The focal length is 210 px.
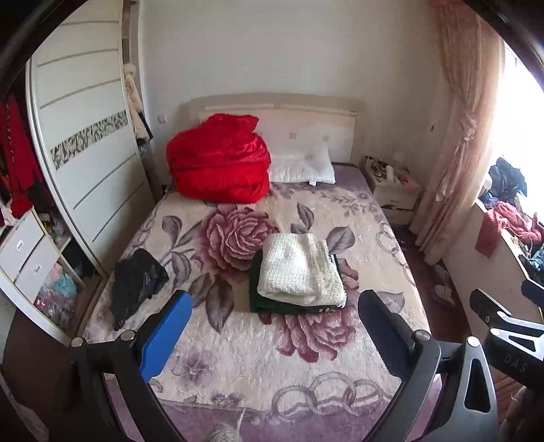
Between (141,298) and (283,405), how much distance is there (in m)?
0.563

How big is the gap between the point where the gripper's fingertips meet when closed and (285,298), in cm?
47.7

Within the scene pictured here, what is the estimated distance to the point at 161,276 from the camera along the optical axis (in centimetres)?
67.8

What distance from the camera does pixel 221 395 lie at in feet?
1.303

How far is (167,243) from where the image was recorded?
835 millimetres

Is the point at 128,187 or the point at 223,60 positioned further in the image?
the point at 128,187

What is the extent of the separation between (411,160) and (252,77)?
1.307 m

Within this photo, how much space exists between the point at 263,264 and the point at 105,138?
136.4 centimetres

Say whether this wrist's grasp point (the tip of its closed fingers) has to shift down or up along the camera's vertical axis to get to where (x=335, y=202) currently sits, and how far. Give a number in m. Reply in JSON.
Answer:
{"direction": "up", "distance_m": 0.172}

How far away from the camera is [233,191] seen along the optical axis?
0.970 metres

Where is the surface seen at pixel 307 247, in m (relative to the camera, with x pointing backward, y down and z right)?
(-0.694, 0.056, 0.124)

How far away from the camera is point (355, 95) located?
1029 millimetres

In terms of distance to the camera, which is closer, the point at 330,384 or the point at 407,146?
the point at 330,384

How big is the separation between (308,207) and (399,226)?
0.997 metres

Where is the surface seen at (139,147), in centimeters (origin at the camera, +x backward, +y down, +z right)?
(-134.0, -68.0, -107.5)

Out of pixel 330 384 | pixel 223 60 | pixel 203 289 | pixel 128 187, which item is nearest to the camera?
pixel 330 384

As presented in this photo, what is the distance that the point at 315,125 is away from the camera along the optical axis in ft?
3.880

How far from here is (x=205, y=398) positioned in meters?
0.382

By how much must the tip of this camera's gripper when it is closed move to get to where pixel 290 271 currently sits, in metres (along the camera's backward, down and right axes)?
(-0.487, 0.089, 0.058)

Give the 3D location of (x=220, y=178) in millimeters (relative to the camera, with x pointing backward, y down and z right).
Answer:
(-957, -251, -245)

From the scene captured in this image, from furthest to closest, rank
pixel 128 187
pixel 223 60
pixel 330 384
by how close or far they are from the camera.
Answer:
pixel 128 187 → pixel 223 60 → pixel 330 384

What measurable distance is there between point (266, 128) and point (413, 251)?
4.712 feet

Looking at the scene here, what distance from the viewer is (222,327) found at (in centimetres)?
56.3

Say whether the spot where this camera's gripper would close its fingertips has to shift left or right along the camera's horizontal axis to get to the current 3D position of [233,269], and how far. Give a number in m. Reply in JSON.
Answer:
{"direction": "left", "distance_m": 0.137}

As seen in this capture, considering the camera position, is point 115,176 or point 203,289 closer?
point 203,289

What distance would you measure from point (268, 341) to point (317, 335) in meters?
0.146

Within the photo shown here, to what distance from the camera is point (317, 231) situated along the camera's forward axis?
86.5 cm
